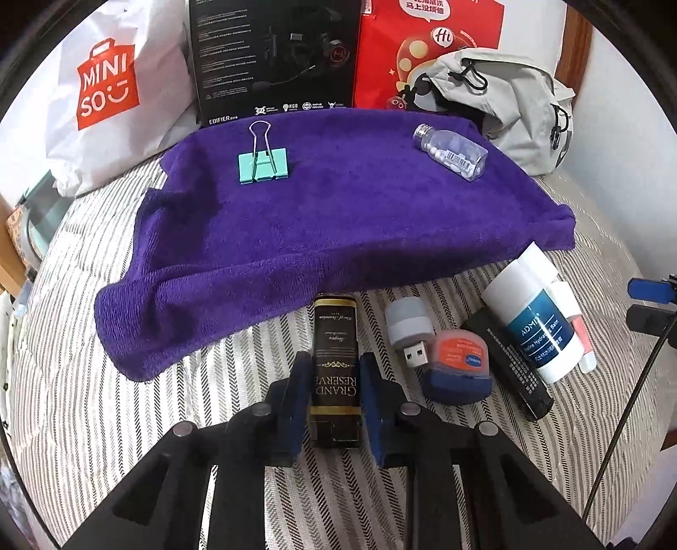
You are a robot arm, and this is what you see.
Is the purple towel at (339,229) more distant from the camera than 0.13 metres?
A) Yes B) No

A) Yes

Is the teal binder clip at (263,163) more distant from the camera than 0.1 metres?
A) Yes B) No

A) Yes

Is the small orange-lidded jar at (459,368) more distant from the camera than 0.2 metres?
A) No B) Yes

A) No

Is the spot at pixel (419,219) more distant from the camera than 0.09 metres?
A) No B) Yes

B) Yes

